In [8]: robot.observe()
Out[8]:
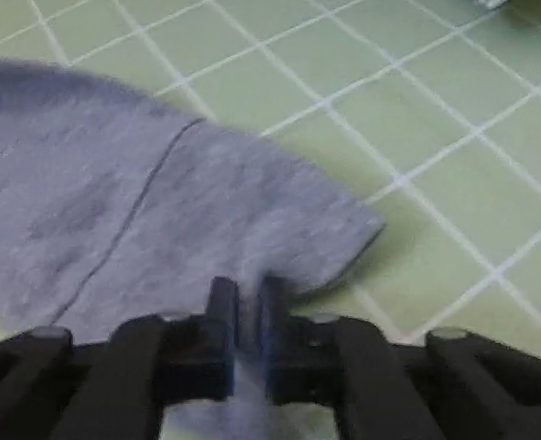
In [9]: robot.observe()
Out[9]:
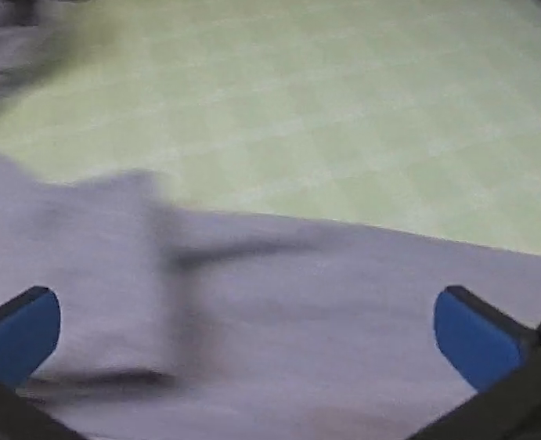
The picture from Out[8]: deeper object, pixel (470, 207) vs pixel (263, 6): pixel (263, 6)
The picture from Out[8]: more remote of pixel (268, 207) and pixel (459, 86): pixel (459, 86)
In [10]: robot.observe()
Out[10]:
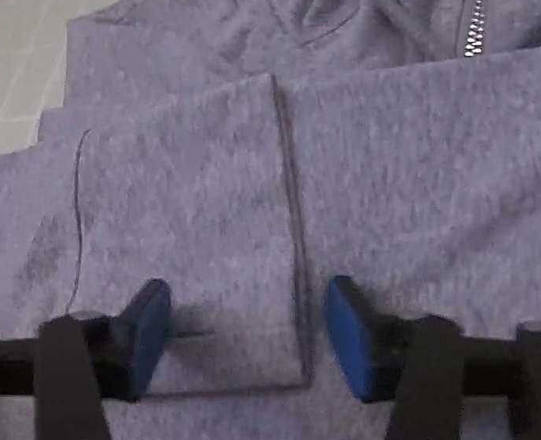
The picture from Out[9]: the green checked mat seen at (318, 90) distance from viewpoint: 0.37 meters
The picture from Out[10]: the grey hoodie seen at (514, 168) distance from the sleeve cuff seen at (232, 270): 0.07 meters
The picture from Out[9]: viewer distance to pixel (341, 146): 0.33 meters
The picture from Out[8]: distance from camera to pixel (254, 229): 0.17 meters
